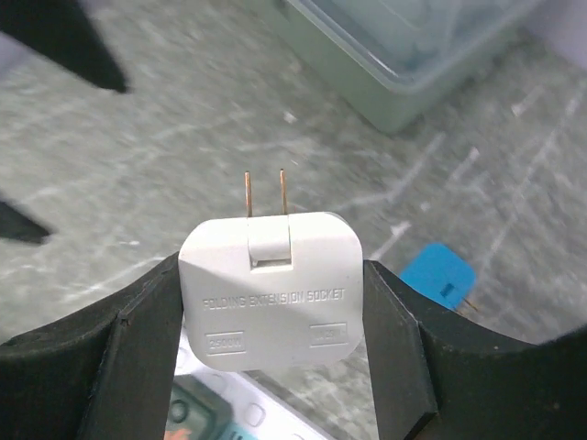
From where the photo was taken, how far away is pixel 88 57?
0.195 metres

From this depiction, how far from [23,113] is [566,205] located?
25.09 inches

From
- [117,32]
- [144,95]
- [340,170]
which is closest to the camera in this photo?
[340,170]

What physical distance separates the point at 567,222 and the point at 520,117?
4.86 inches

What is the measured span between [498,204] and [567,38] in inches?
8.35

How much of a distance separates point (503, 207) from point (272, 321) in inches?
13.58

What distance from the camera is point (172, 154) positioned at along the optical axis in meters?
0.459

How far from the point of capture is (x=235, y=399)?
343 millimetres

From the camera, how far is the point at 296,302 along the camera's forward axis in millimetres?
143

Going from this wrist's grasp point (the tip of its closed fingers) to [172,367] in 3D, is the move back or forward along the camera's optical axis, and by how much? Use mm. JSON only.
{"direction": "back", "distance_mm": 25}

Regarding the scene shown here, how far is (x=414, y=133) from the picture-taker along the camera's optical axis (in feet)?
1.439

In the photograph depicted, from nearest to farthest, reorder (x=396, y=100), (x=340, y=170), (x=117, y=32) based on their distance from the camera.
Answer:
(x=396, y=100)
(x=340, y=170)
(x=117, y=32)

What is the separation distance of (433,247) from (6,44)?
22.80 inches

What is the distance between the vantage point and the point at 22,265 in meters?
0.434

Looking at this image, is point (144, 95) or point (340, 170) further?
point (144, 95)

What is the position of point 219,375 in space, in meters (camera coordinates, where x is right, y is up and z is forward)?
(-0.065, -0.137, 0.350)

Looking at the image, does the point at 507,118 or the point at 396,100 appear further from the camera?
the point at 507,118

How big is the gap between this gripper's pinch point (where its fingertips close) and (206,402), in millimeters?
197

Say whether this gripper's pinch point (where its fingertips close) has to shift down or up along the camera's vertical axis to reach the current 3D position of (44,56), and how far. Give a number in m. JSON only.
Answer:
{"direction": "up", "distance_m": 0.100}

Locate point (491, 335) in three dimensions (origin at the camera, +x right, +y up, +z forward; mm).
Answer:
(38, -22, 76)

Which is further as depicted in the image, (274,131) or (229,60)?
(229,60)

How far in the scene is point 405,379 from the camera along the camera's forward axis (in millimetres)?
90

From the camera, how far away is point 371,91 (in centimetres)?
37.6

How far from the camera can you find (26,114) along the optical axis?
49.8 cm

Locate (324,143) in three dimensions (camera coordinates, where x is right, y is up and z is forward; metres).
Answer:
(0.034, 0.086, 0.445)

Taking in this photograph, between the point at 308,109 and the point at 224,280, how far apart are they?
14.00 inches

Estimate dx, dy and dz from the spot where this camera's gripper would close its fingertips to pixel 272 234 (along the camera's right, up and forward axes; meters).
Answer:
(-0.002, 0.013, -0.012)
